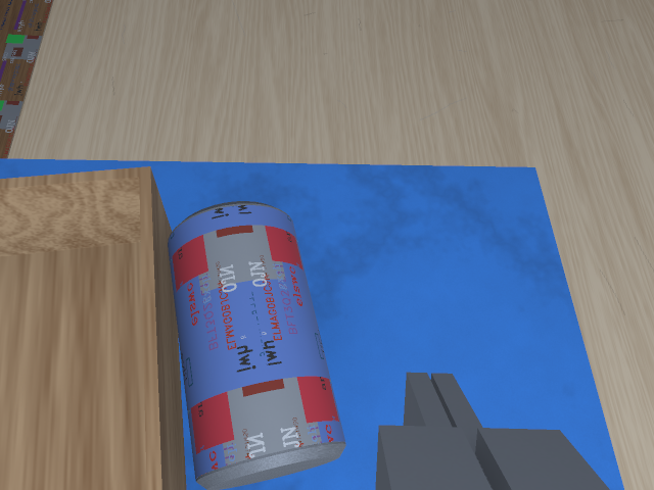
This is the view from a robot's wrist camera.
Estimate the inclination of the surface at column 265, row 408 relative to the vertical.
89°

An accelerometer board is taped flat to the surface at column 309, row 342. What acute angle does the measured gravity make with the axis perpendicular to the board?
48°

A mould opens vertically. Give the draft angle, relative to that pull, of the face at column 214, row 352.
60°

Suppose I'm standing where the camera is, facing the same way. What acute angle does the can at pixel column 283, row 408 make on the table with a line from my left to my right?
77°

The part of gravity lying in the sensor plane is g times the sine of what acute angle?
28°

